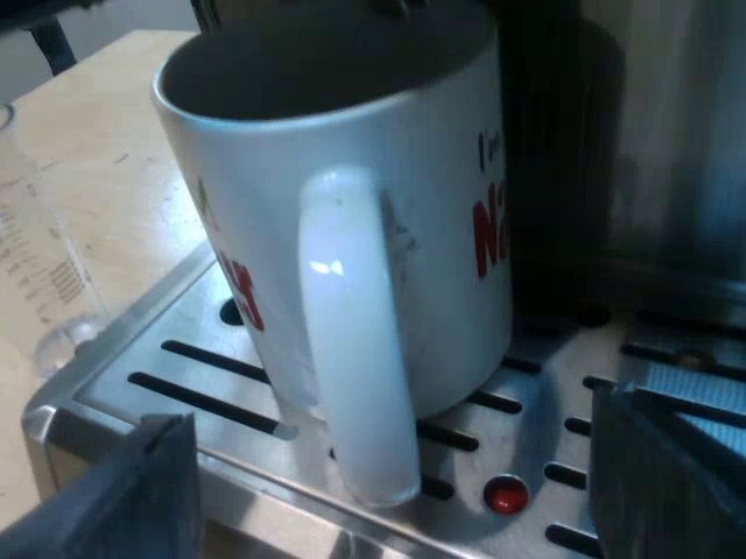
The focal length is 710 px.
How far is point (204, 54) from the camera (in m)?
0.181
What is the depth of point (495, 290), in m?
0.188
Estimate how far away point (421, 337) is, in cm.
17.6
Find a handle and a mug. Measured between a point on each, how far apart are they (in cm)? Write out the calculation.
Handle: at (345, 284), depth ≈ 12.3 cm
Mug: at (332, 127), depth ≈ 13.5 cm
Gap across the image ≈ 3.0 cm
Depth gap = 13.5 − 12.3 = 1.2 cm
Distance = √(gap across the image² + depth gap²) = √(3.0² + 1.2²) = 3.2 cm
